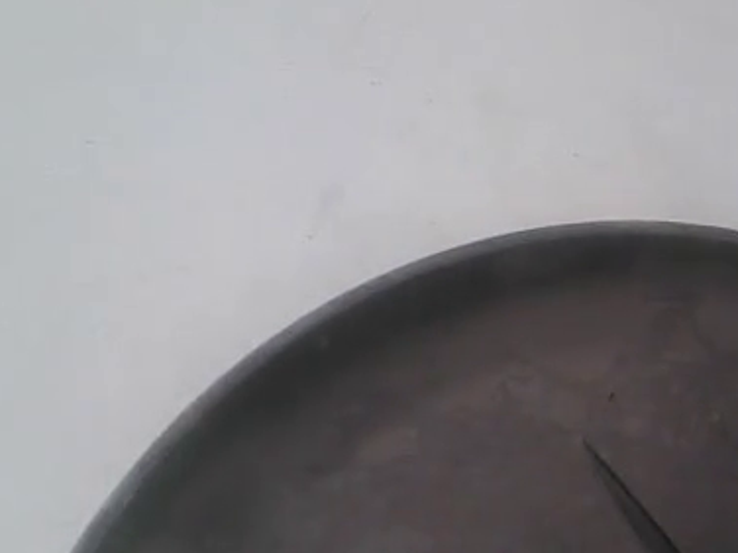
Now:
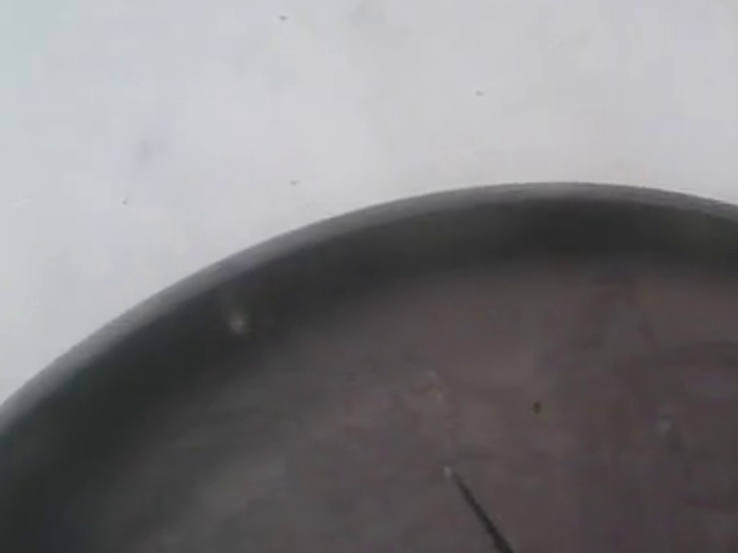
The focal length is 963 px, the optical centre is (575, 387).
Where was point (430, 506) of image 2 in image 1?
[525, 470]
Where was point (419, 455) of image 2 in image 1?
[517, 430]
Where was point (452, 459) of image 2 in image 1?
[543, 434]
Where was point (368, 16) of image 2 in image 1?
[489, 95]
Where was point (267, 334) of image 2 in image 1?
[407, 333]
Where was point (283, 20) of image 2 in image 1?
[425, 100]
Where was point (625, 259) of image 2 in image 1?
[686, 282]
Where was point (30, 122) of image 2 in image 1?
[240, 178]
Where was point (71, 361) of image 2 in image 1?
[267, 349]
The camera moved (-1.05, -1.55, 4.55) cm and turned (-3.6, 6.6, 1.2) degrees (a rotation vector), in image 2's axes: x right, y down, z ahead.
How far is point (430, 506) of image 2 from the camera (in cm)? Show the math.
In image 1: (525, 470)
Lens distortion: small
With the camera's turn undone = (525, 470) rotated by (3.6, -6.6, -1.2) degrees = (414, 412)
Shift in y = 412 − 506 = -94 px
Pixels from centre = 412 − 387 = 25 px
Depth = (focal length × move down − pixels from centre × move ahead) ÷ shift = (963 × (-1.55) − 25 × 4.55) ÷ (-94) = (-1492.65 − 113.75) ÷ (-94) = -1606.4 ÷ (-94) = 17.1 cm
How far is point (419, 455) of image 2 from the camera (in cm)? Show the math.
In image 1: (517, 430)
Lens distortion: small
With the camera's turn undone = (517, 430) rotated by (3.6, -6.6, -1.2) degrees = (405, 372)
Shift in y = 372 − 455 = -83 px
Pixels from centre = 372 − 387 = -15 px
Depth = (focal length × move down − pixels from centre × move ahead) ÷ shift = (963 × (-1.55) − (-15) × 4.55) ÷ (-83) = (-1492.65 − (-68.25)) ÷ (-83) = -1424.4 ÷ (-83) = 17.2 cm
